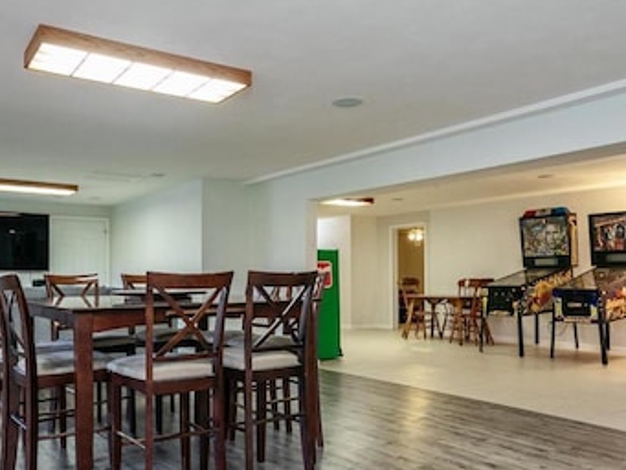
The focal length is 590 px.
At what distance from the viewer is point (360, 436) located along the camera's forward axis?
152 inches

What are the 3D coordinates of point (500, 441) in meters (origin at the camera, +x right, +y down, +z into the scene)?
(1.16, 1.31, 3.82)

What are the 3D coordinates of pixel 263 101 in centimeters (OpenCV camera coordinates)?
(-36, -93, 420)

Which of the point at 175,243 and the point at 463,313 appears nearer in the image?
the point at 175,243

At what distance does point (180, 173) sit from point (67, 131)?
2151 millimetres

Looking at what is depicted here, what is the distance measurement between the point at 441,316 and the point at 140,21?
29.4 feet

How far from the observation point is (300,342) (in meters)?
3.19

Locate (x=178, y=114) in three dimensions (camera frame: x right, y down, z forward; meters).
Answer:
(-1.03, -0.91, 4.45)

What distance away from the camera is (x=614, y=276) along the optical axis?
8.09 m

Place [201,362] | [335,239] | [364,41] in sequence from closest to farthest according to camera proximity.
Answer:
[201,362] < [364,41] < [335,239]

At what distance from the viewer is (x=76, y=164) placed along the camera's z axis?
629 centimetres

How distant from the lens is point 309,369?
3.17 m

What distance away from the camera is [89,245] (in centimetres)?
991

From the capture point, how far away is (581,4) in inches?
114

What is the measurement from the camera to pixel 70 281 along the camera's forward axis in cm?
466

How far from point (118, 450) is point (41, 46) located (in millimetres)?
2029

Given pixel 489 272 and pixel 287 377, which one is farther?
pixel 489 272

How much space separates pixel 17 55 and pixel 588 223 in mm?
7859

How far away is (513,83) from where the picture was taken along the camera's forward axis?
4.00m

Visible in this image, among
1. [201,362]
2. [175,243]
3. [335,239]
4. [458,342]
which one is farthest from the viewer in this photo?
[335,239]

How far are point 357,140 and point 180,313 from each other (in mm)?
3336

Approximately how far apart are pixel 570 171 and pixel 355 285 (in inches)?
202

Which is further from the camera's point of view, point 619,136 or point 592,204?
point 592,204
